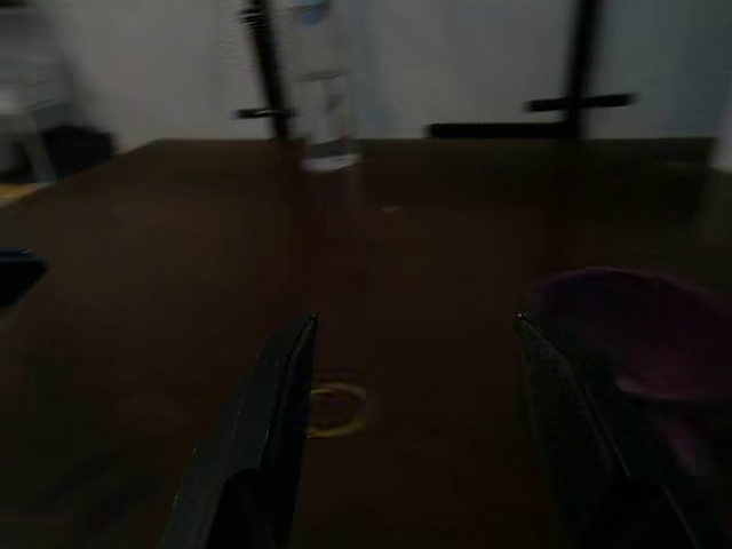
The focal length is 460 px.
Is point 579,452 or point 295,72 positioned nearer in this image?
point 579,452

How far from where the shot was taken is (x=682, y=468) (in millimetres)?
66

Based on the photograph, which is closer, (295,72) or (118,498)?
(118,498)

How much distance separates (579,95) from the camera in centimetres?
119.5

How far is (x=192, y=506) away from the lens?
0.061 m

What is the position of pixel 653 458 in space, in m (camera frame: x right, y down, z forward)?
(0.042, 0.027, 0.067)

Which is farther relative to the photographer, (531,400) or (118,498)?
(118,498)

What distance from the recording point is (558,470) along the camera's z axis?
0.273 feet

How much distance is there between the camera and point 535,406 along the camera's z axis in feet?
0.316

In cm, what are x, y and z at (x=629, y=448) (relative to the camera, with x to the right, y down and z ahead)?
(3.9, 2.6, 6.8)

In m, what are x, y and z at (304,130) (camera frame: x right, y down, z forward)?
(-0.075, -0.178, 0.596)

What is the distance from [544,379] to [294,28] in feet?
1.789

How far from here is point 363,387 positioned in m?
0.275

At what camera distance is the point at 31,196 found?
2.176 ft

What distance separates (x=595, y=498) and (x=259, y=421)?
0.053 m

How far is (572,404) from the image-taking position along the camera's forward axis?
81 mm

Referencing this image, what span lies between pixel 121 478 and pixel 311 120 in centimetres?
45.4

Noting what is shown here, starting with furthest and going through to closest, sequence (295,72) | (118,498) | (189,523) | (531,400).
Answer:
(295,72), (118,498), (531,400), (189,523)

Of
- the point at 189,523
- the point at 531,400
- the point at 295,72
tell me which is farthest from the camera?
the point at 295,72

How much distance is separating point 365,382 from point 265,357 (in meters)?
0.198

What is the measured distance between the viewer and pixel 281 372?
83mm

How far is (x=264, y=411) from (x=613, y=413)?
0.056 m
